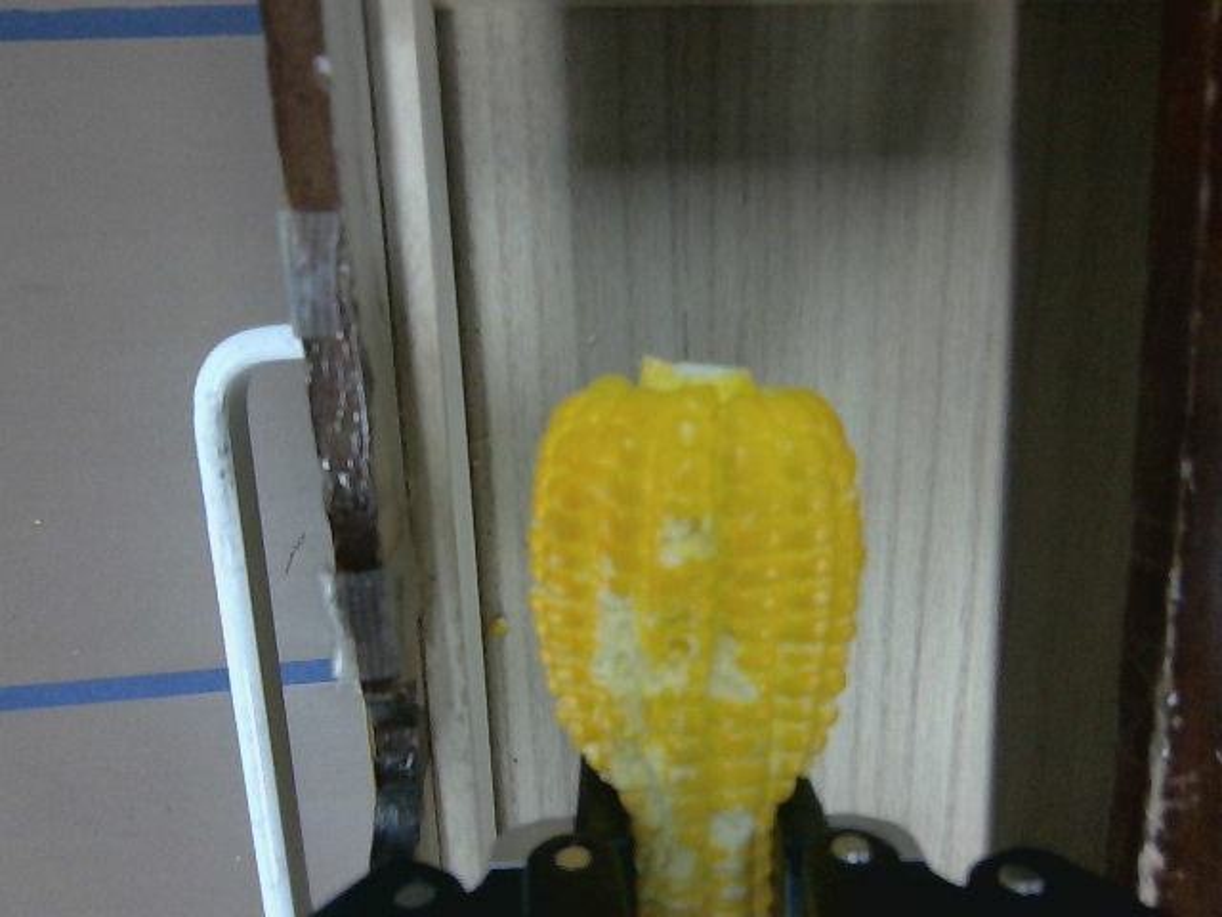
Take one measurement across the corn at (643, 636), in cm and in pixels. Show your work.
Physical span ≈ 4.3 cm
Edges: (533, 625), (849, 657)
Apparent span = √((849 − 533)² + (657 − 625)²) = 318 px
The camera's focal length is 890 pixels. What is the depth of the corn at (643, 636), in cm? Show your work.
Depth = focal length × physical span / apparent span = 890 × 4.3 / 318 = 12.0 cm
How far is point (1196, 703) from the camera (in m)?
0.147
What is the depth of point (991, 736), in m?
0.230
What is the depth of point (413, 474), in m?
0.159
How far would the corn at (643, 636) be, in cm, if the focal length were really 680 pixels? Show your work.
Depth = focal length × physical span / apparent span = 680 × 4.3 / 318 = 9.2 cm
